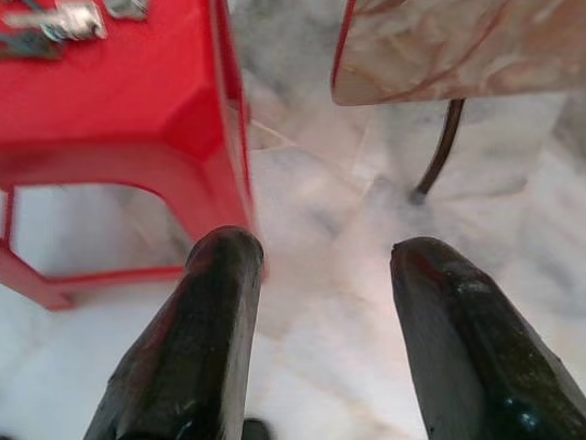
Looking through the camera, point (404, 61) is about 0.447 m away.
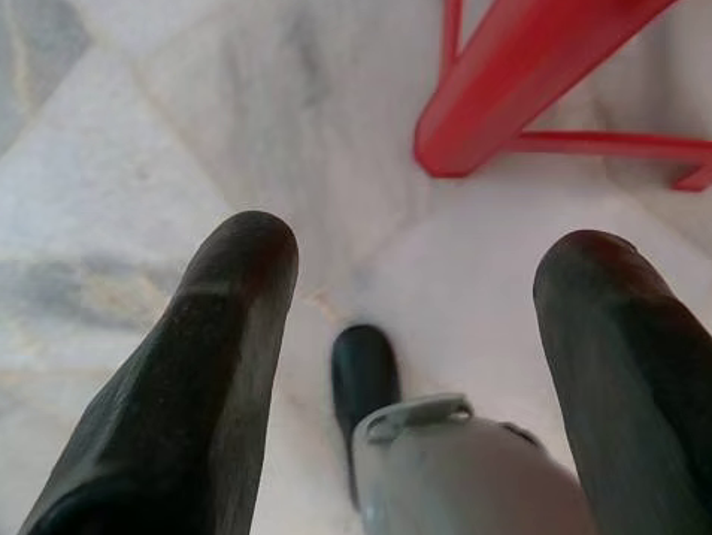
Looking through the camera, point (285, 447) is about 0.640 m away.
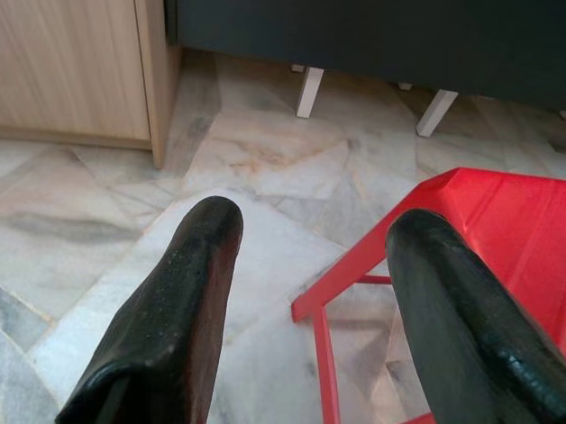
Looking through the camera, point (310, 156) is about 1.005 m away.
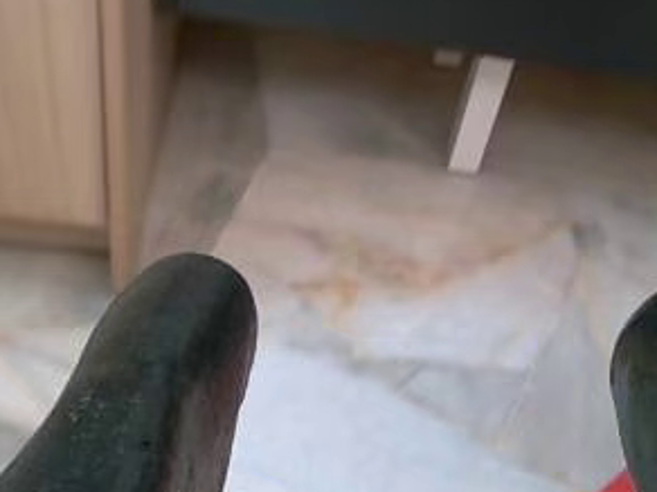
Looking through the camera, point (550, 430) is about 0.872 m away.
